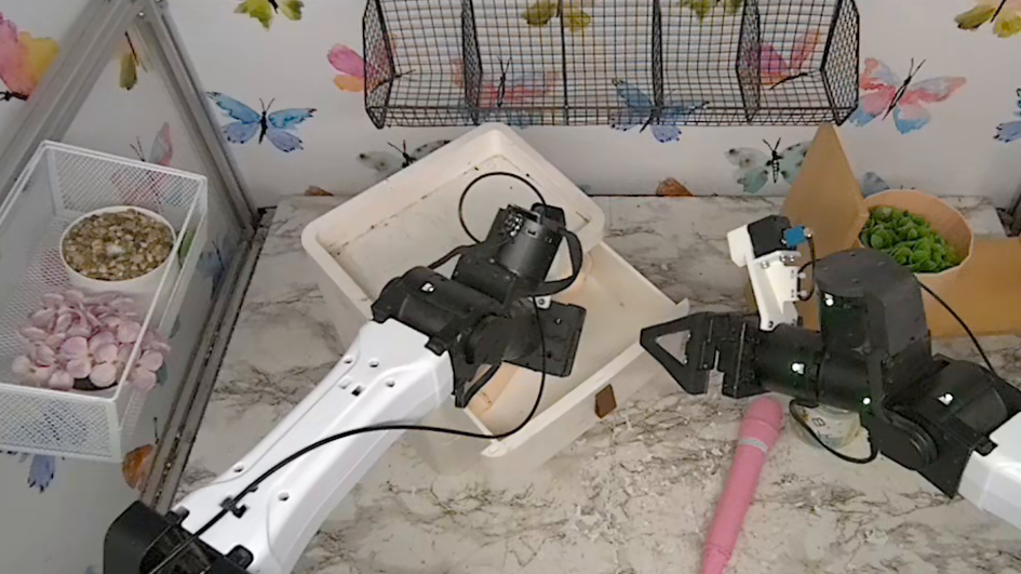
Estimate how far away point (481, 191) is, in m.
0.675
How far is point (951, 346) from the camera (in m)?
1.078
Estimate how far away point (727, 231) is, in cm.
68.4
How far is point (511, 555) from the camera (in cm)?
90.4
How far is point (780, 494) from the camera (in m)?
0.950
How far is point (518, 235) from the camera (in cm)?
61.3
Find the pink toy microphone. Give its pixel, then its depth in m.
(764, 416), 0.962 m
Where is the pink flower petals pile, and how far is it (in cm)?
(107, 346), 64.5 cm
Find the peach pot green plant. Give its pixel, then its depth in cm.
(922, 227), 94.1 cm
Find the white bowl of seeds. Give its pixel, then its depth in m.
(123, 249), 0.735 m
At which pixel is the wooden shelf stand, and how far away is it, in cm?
(1016, 277), 106.5 cm
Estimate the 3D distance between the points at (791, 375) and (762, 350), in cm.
3.2
